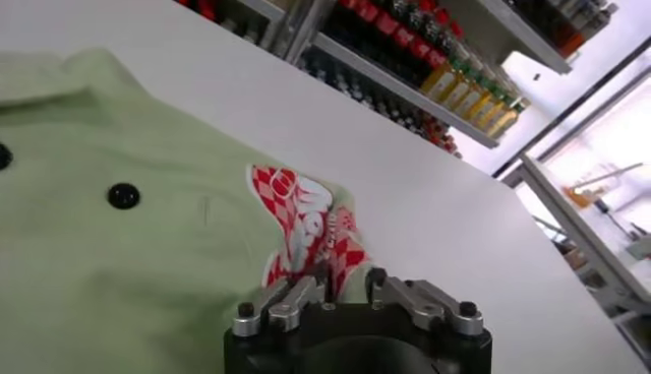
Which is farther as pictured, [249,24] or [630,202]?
[630,202]

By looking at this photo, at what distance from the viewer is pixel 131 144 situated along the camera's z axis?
23.9cm

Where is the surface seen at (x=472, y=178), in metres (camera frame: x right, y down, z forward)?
(0.286, -0.023, 0.662)

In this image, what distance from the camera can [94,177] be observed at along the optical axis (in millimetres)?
210

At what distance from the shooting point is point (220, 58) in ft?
1.337

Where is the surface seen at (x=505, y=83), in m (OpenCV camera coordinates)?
(0.641, -0.387, 1.207)

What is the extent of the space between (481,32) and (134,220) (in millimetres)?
1578

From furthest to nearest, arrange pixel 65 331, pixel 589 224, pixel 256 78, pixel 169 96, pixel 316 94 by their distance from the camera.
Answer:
pixel 589 224, pixel 316 94, pixel 256 78, pixel 169 96, pixel 65 331

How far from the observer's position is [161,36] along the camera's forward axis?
14.50 inches

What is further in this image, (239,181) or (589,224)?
(589,224)

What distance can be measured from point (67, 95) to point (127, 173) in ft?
0.233

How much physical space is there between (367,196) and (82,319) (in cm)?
29.0

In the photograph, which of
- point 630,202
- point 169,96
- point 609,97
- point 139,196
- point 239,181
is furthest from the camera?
point 630,202

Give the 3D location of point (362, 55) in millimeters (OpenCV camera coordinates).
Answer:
(107, -425, 1052)

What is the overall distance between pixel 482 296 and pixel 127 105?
1.355 ft

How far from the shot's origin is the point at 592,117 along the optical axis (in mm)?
2090

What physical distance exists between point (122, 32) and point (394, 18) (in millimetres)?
854

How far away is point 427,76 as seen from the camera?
3.787 ft

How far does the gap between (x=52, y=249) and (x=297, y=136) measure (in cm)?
26.2

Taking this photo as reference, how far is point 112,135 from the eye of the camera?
236mm

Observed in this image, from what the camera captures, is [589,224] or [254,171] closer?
[254,171]

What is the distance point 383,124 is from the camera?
0.571 m

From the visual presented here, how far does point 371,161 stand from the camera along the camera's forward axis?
45.9cm
